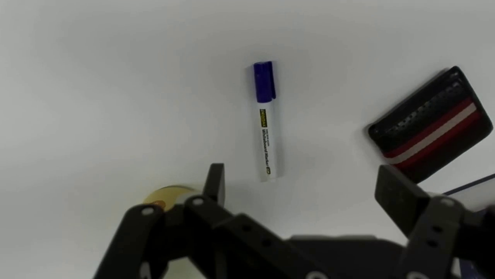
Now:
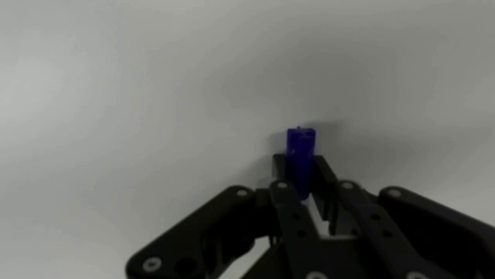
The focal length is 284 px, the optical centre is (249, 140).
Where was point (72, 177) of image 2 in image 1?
[53, 111]
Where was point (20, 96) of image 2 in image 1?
[17, 50]
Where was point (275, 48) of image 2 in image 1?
[194, 35]
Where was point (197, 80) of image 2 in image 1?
[145, 50]
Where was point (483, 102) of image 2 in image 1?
[309, 76]
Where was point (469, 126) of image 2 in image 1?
[303, 90]
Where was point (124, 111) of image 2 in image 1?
[94, 67]
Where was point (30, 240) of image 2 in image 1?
[16, 157]
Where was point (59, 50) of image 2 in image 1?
[49, 21]
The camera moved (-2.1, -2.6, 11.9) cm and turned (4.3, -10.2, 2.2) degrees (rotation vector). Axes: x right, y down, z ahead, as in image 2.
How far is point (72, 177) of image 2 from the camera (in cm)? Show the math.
Match in image 1: (53, 111)
Lens distortion: small
Corrected for the turn = (53, 111) rotated by (-4.3, 10.2, -2.2) degrees = (120, 140)
Parallax in x = 120 − 72 = 48 px
Pixels from centre = 120 − 249 = -129 px
Depth = (focal length × move right − pixels from centre × move ahead) / parallax = (284 × (-2.1) − (-129) × 11.9) / 48 = (-596.4 − (-1535.1)) / 48 = 938.7 / 48 = 19.6 cm
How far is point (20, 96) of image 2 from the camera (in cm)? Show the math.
Match in image 1: (17, 50)
Lens distortion: small
Corrected for the turn = (17, 50) rotated by (-4.3, 10.2, -2.2) degrees = (92, 89)
Parallax in x = 92 − 20 = 72 px
Pixels from centre = 92 − 249 = -157 px
Depth = (focal length × move right − pixels from centre × move ahead) / parallax = (284 × (-2.1) − (-157) × 11.9) / 72 = (-596.4 − (-1868.3)) / 72 = 1271.9 / 72 = 17.7 cm
